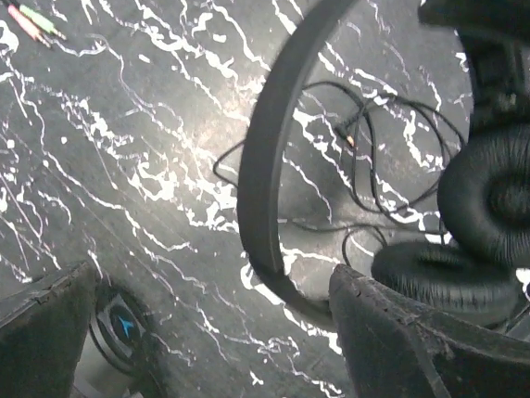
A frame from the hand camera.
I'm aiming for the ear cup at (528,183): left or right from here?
right
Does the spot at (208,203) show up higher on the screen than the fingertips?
yes
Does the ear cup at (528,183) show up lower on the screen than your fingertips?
no
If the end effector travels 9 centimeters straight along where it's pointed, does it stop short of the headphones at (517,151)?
no
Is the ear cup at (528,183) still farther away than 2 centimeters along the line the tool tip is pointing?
yes
